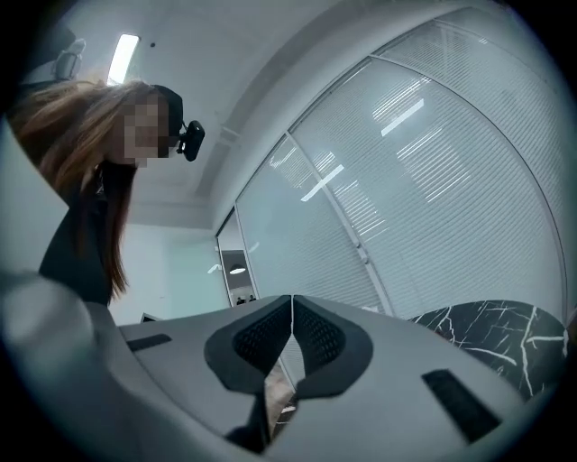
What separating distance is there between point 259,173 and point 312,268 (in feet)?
3.688

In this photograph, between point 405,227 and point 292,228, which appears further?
point 292,228

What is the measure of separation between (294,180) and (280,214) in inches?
11.96

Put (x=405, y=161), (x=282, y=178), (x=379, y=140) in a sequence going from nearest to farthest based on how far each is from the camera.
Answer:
1. (x=405, y=161)
2. (x=379, y=140)
3. (x=282, y=178)

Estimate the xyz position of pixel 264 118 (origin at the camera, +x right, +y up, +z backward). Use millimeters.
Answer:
(-347, 1418, -1440)

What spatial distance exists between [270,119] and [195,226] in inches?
81.71

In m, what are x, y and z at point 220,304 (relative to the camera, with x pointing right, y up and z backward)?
(-1.038, -1.091, -1.706)

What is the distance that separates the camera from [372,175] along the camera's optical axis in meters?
0.666

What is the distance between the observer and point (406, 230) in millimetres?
551

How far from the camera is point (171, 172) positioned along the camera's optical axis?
1921 millimetres

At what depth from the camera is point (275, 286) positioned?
1131 mm

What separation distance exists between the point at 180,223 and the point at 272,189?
191.9 centimetres

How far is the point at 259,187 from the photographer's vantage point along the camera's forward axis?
1.382 m

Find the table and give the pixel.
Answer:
(491, 334)

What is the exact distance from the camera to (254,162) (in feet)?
4.828

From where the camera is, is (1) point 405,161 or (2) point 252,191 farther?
(2) point 252,191

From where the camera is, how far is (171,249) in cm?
163.7

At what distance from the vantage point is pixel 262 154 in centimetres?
137.3
